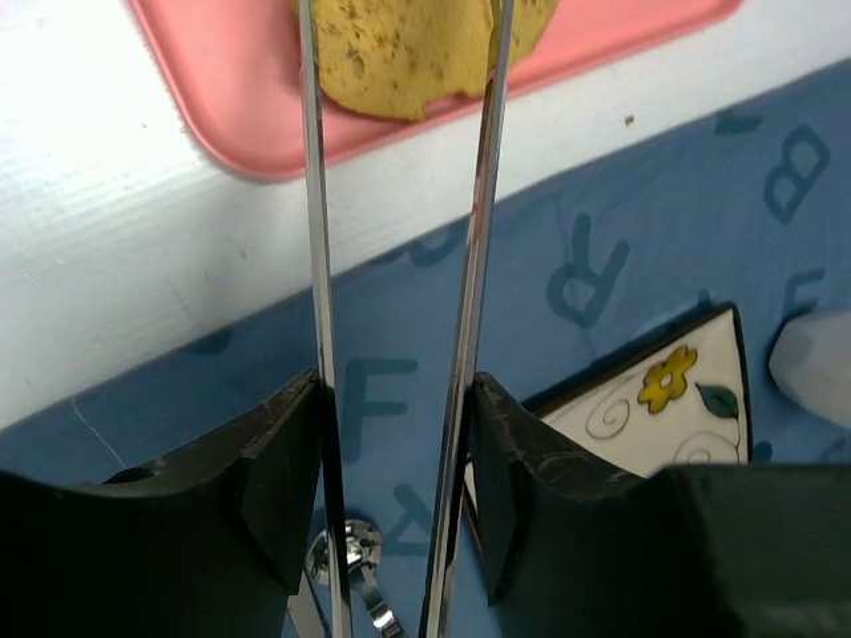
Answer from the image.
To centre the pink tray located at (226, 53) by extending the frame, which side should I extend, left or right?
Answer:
left
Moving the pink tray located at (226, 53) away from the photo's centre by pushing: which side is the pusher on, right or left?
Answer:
right
